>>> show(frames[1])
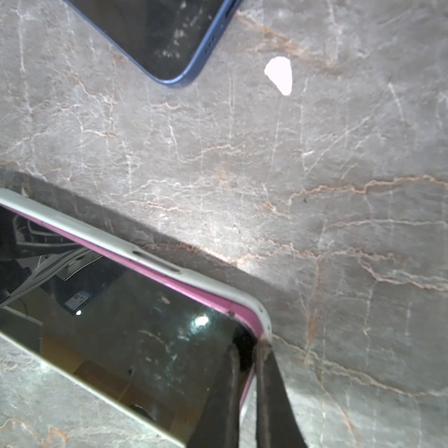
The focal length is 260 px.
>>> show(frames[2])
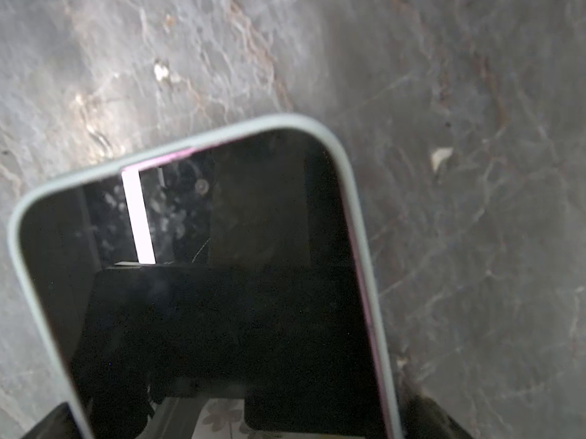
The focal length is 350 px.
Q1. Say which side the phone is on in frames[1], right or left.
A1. left

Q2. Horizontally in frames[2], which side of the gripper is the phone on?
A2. left

